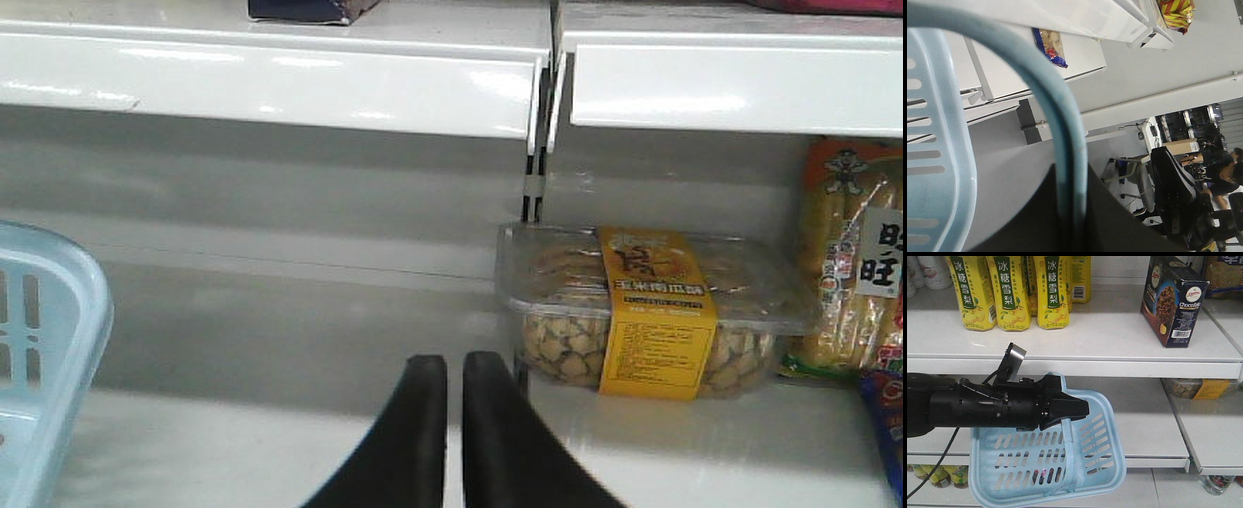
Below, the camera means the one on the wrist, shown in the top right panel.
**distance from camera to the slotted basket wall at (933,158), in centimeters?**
Looks like 24.7cm.

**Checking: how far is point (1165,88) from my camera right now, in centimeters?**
The depth is 126.6cm.

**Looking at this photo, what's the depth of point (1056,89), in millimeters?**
80mm from the camera.

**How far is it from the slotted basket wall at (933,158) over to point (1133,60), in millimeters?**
It comes to 1176mm.

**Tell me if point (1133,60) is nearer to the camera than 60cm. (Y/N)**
N

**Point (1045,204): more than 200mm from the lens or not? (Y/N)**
N

